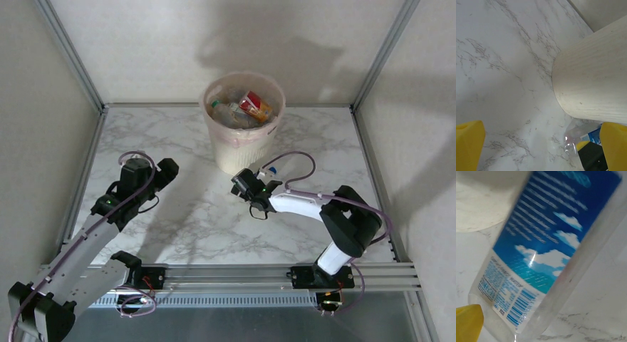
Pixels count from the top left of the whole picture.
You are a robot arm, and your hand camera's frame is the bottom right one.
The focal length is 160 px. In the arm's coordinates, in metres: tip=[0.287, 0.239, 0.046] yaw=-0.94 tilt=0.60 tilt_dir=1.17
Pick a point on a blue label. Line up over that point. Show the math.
Blue label: at (551, 241)
Going straight down, the gripper lands at: (573, 302)
Offset right in the picture ≈ 0.004 m
Offset up in the picture ≈ 0.040 m
Picture right, in the arm's axes = (cos(yaw), sin(yaw)) = (cos(-0.94), sin(-0.94)) = (0.590, -0.808)
Picture up, in the arm's axes = (-sin(yaw), cos(yaw)) = (0.808, 0.590)
Move = offset right × picture right + offset up × picture up = 0.004 × (0.590, -0.808) + 0.040 × (0.808, 0.590) = (0.035, 0.020) m
New position = tip + move = (0.287, 0.239) + (0.035, 0.020) = (0.322, 0.259) m
Length of the move = √(0.035² + 0.020²) = 0.040 m
Lined up before the move (within 0.02 m)? 0.040 ≥ 0.02, so no
